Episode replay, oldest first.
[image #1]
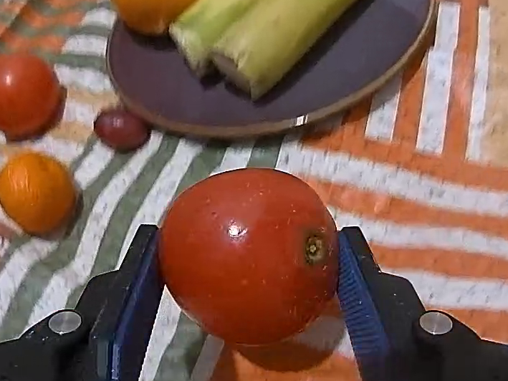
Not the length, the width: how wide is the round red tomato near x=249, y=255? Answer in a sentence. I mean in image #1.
It measures about 0.044 metres.
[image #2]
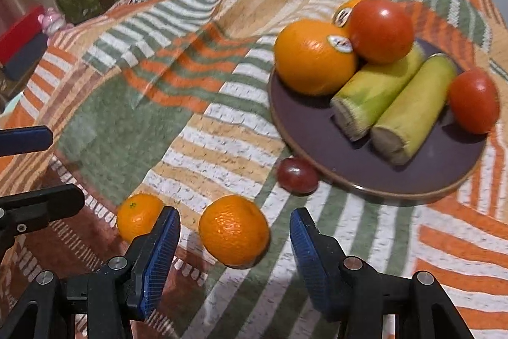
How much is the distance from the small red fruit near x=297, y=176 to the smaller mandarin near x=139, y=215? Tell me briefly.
Around 0.096 metres, point to point.
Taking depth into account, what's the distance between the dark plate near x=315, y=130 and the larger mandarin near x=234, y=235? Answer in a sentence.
It comes to 0.101 metres.
